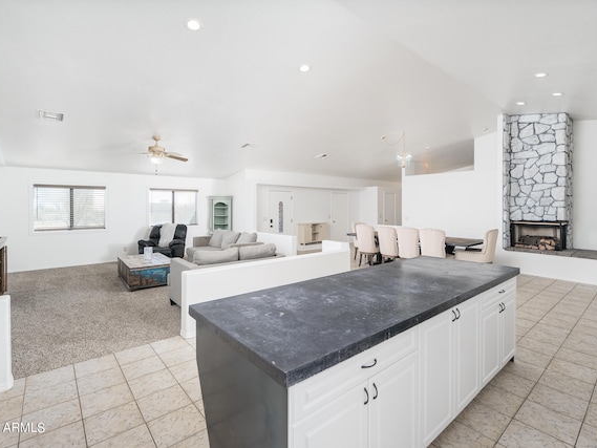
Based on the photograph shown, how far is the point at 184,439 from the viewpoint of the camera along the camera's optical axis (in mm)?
1757

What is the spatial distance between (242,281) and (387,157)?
6.18 m

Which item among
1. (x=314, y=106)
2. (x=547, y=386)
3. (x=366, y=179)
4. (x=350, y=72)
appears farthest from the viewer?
(x=366, y=179)

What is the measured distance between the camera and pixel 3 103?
366 cm

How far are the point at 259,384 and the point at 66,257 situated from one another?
7.50m

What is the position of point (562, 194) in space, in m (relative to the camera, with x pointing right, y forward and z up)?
(4.69, 5.27, 0.52)

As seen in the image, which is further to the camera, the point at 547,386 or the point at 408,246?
the point at 408,246

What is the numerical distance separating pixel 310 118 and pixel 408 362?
4.54 m

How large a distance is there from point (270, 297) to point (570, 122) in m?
6.84

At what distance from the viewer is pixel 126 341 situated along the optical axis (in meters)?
3.07

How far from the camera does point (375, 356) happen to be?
3.98 ft

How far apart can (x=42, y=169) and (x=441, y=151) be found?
935cm

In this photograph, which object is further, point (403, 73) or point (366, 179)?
point (366, 179)

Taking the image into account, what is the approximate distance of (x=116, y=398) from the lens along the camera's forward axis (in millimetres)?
2152

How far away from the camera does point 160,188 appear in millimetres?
7860

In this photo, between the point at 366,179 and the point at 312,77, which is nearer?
the point at 312,77

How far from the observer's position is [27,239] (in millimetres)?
6344

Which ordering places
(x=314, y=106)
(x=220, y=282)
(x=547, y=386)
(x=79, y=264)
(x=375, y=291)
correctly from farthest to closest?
(x=79, y=264) > (x=314, y=106) > (x=220, y=282) > (x=547, y=386) > (x=375, y=291)

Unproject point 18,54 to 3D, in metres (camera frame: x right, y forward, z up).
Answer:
(-2.59, 2.87, 1.57)

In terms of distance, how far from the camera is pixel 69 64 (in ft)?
10.1

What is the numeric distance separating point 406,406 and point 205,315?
102cm

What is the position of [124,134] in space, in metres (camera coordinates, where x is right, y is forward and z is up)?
(-2.79, 4.95, 1.43)

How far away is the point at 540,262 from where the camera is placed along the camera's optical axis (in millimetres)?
5378
